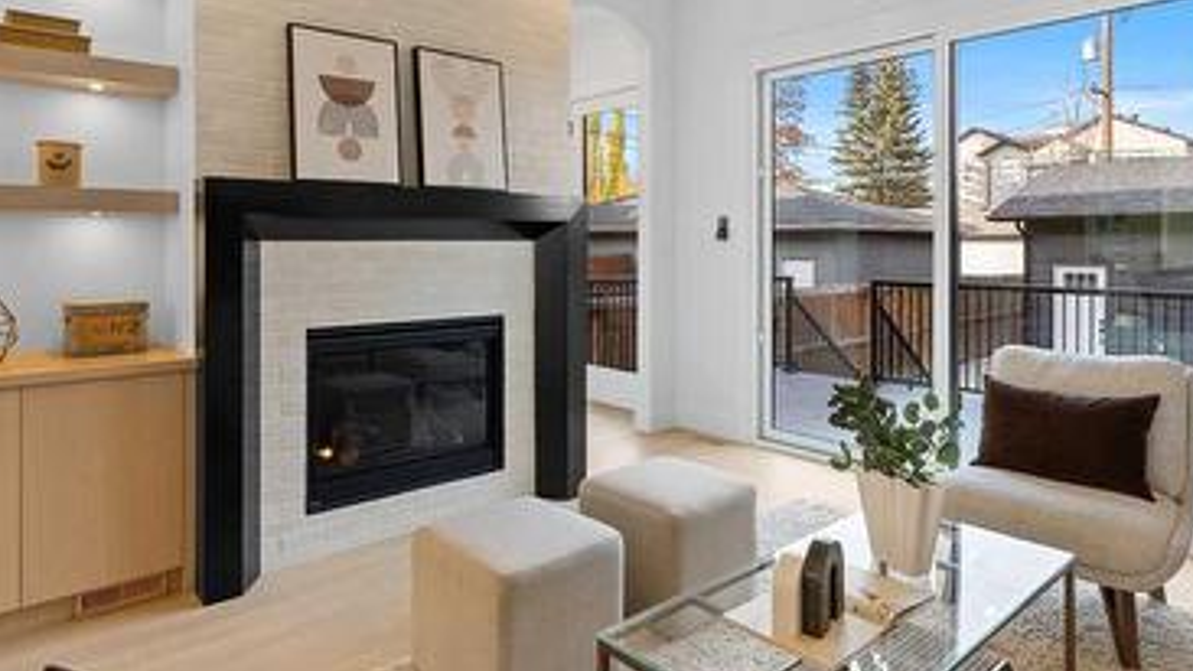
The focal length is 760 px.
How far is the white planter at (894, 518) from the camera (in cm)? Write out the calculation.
Edges: (899, 478), (899, 575)
True span ≈ 23.4 cm
Apparent span = 575 − 478 = 97 px
Depth = focal length × true span ÷ apparent span = 760 × 23.4 ÷ 97 = 183.3 cm
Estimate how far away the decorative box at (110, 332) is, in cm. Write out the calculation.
Edges: (62, 330), (148, 328)
True span ≈ 29.5 cm
Apparent span = √((148 − 62)² + (330 − 328)²) = 86 px
Depth = focal length × true span ÷ apparent span = 760 × 29.5 ÷ 86 = 260.7 cm
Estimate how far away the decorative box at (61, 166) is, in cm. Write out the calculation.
Edges: (58, 140), (58, 187)
True span ≈ 16.4 cm
Apparent span = 187 − 140 = 47 px
Depth = focal length × true span ÷ apparent span = 760 × 16.4 ÷ 47 = 265.2 cm
